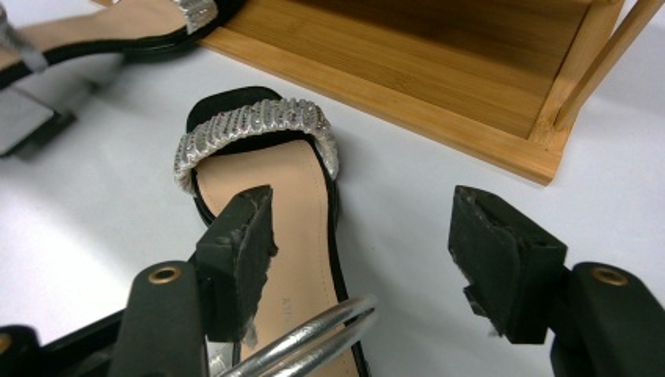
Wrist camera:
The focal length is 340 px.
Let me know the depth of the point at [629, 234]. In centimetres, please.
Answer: 18.2 centimetres
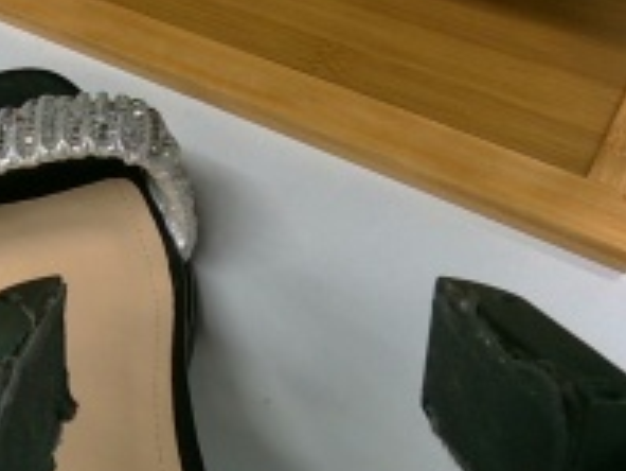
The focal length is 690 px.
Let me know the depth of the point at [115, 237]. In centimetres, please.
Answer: 19.6 centimetres
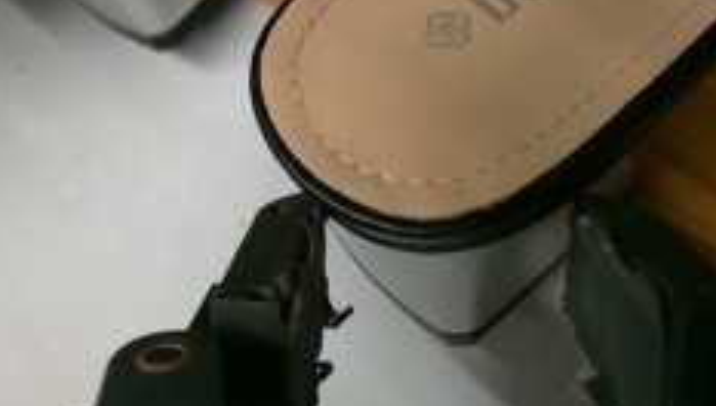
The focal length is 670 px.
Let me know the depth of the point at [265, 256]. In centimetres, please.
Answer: 7.9 centimetres
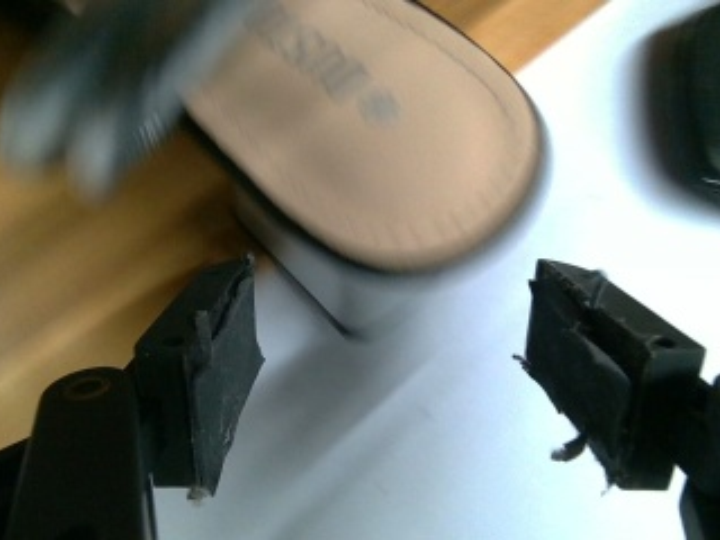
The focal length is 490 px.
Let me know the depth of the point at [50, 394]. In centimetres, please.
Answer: 6.5 centimetres
